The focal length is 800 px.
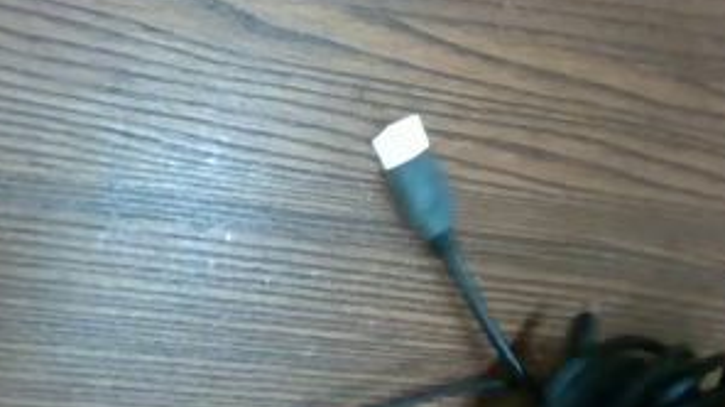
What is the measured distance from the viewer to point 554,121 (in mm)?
320

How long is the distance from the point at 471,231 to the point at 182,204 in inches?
4.25

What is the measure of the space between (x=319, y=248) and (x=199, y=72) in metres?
0.071

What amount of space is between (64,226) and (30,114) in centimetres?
3.6

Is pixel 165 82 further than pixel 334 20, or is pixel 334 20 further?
pixel 334 20

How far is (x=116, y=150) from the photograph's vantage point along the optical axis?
0.250 meters

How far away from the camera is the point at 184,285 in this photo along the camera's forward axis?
0.255 m

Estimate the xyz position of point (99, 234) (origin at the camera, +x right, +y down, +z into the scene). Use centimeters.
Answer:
(-8.4, 0.9, 24.5)

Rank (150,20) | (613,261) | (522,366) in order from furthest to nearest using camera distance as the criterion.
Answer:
1. (613,261)
2. (522,366)
3. (150,20)

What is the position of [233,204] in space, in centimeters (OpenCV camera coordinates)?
(-4.3, 0.0, 26.5)

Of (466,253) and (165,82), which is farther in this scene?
(466,253)

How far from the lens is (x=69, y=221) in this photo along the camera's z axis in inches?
9.52

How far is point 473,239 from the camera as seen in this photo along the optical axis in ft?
0.988

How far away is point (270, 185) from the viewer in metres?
0.271

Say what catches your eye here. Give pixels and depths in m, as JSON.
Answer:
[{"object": "silver plug", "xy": [402, 148], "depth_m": 0.292}]

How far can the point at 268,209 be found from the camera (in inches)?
10.61

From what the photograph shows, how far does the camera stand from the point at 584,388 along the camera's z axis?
28.8 centimetres

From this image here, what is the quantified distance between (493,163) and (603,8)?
0.260ft
